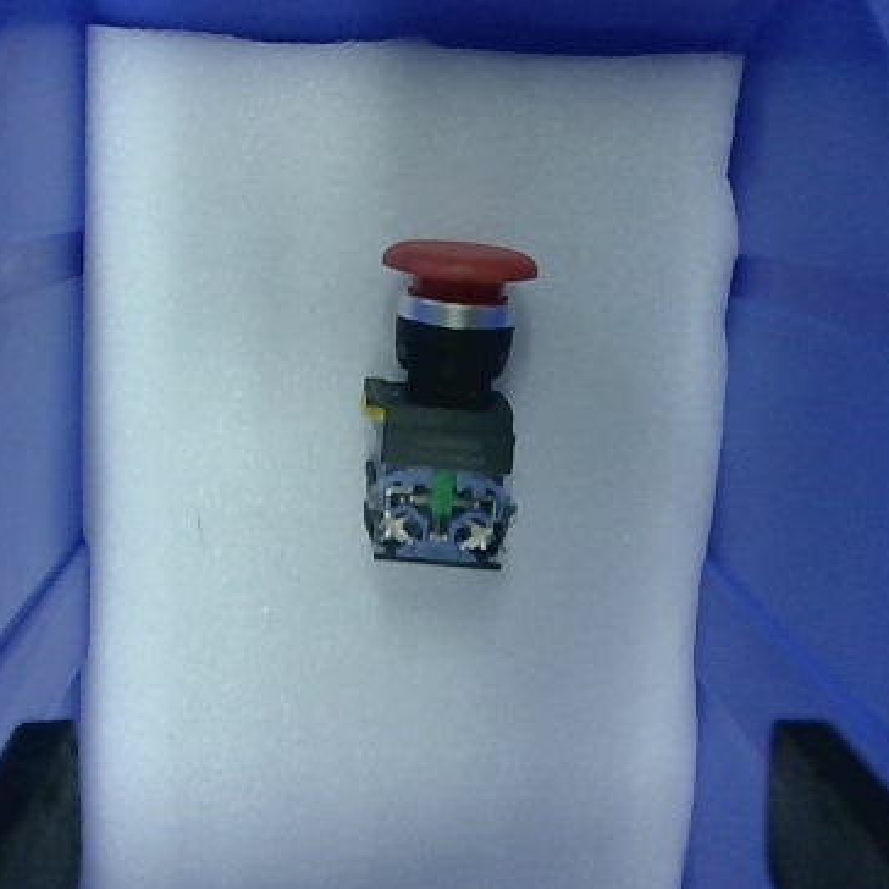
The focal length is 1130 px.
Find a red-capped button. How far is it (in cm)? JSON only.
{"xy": [455, 272], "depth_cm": 26.7}
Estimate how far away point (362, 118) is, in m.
0.294
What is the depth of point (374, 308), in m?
0.301
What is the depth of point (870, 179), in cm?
22.6
